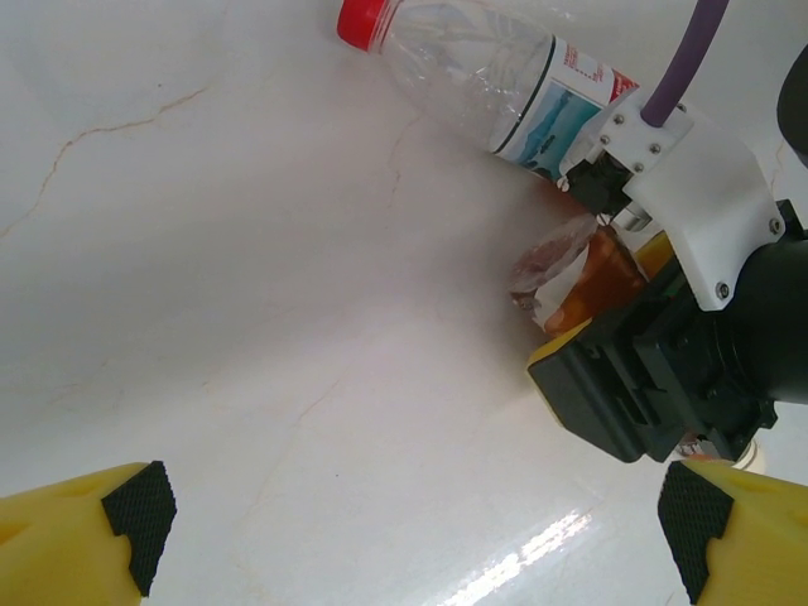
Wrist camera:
Operator: Horizontally speaking, is the red-capped bottle located at [486, 76] right of the tool tip?
Robot: yes
Operator: Relative to the claw's center line in the wrist camera, how far up or down is the red-capped bottle located at [486, 76] in centimetres? Tell me briefly.
Robot: Just 6.7 centimeters up.
Operator: In gripper-forward terms, how far away is the red-capped bottle located at [486, 76] from the tips in centimetres? Tell me briefly.
Robot: About 20.6 centimeters, forward only.
